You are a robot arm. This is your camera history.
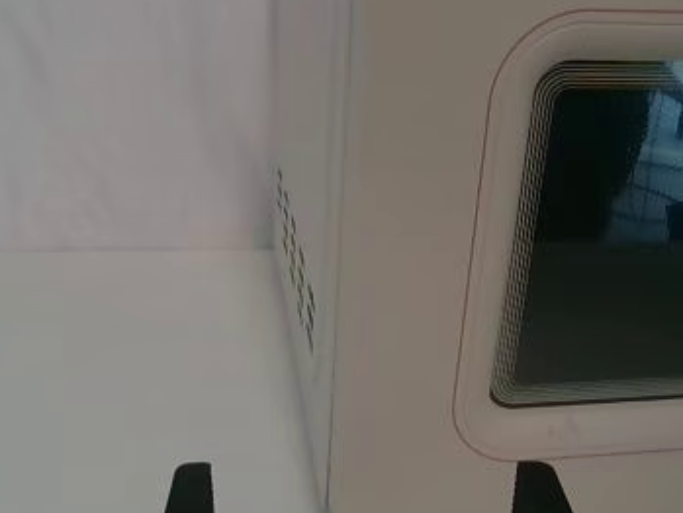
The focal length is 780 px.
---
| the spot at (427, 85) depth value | 21.7 centimetres. |
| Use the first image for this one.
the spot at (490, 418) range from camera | 27.6 centimetres. |
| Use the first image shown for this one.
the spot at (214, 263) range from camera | 54.5 centimetres. |
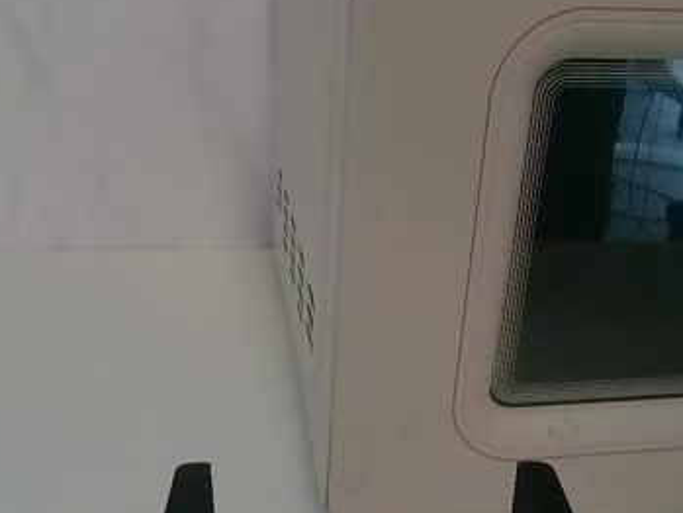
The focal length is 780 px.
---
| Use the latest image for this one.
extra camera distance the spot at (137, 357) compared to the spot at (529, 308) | 17.1 centimetres. |
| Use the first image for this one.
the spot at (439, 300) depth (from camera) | 25.0 centimetres. |
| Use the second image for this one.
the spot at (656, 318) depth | 27.5 centimetres. |
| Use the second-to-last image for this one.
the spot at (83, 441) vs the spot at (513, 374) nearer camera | The spot at (513, 374). |
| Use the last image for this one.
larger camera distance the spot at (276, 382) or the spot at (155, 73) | The spot at (155, 73). |
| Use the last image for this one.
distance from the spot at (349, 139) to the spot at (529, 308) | 8.8 centimetres. |
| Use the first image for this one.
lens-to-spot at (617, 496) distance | 30.4 centimetres. |
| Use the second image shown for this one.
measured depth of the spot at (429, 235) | 23.9 centimetres. |
